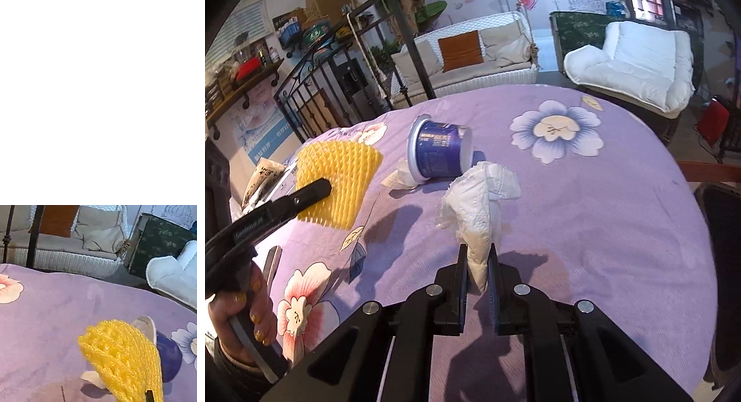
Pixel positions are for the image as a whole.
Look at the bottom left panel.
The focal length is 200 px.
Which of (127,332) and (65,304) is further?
(65,304)

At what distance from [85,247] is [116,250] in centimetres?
21.6

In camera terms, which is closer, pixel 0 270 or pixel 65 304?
pixel 65 304

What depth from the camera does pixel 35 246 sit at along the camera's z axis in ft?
2.585

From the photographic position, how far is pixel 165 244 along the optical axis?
2089mm

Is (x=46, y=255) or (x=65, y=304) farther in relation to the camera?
(x=46, y=255)

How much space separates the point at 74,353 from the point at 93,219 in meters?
1.598

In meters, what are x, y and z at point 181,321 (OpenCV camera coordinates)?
(0.181, 0.037, 0.413)

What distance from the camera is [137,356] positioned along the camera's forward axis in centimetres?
10.7

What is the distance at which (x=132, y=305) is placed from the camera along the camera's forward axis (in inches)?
16.43

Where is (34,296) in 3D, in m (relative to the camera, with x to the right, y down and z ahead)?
(-0.123, -0.018, 0.373)

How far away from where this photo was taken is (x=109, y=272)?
135.2cm

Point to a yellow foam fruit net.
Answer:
(125,362)

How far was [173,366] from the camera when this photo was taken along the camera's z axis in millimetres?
240

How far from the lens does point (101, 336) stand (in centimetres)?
10.5

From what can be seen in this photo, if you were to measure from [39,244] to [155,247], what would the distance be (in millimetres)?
1312

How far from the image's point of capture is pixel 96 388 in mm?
234

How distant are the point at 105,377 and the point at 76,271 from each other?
4.168 feet
